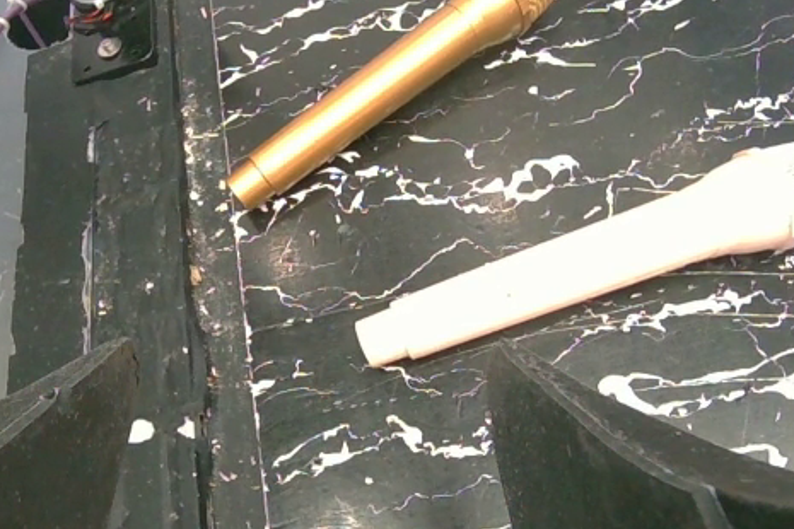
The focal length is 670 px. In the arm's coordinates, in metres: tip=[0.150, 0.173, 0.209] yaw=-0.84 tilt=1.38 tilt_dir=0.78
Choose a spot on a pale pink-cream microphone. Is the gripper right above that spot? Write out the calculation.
Pale pink-cream microphone: at (776, 195)
Where the gripper would land: (412, 508)
Error right in the image ≈ 0.176 m
Error up in the image ≈ 0.118 m
Image right, in the arm's axes = (cos(yaw), sin(yaw)) = (cos(-0.84), sin(-0.84)) = (0.667, -0.745)
Image up, in the arm's axes = (-sin(yaw), cos(yaw)) = (0.745, 0.667)
Move = error right × image right + error up × image up = 0.176 × (0.667, -0.745) + 0.118 × (0.745, 0.667) = (0.205, -0.052) m
Target = tip + move = (0.150, 0.173) + (0.205, -0.052) = (0.355, 0.121) m
Distance to move = √(0.205² + (-0.052)²) = 0.211 m
Lined up (within 0.02 m)? 0.211 ≥ 0.02, so no
